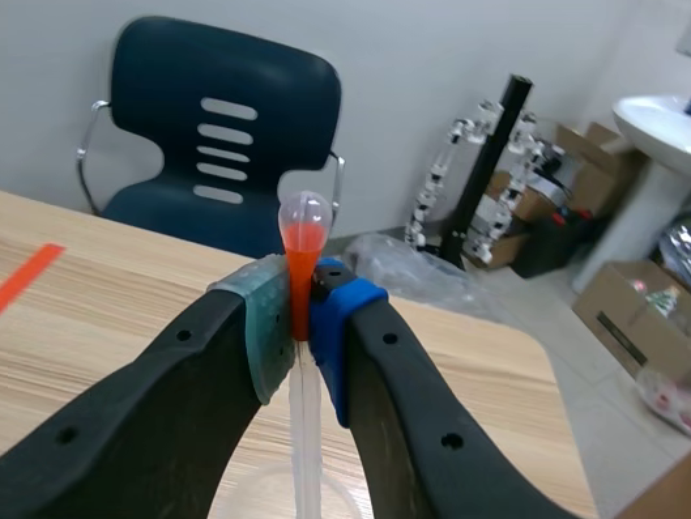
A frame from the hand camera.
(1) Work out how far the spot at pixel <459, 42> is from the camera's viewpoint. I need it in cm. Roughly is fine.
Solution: ~142cm
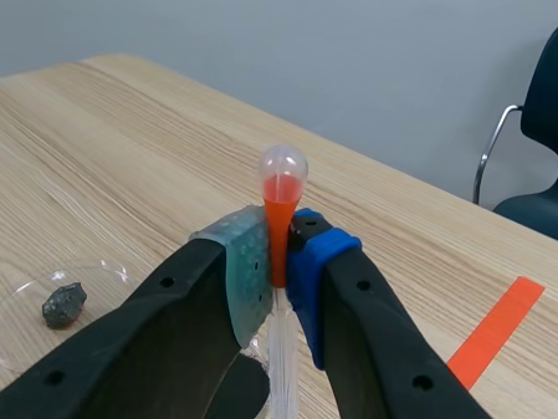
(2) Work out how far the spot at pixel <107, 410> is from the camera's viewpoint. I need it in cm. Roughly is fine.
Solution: ~7cm
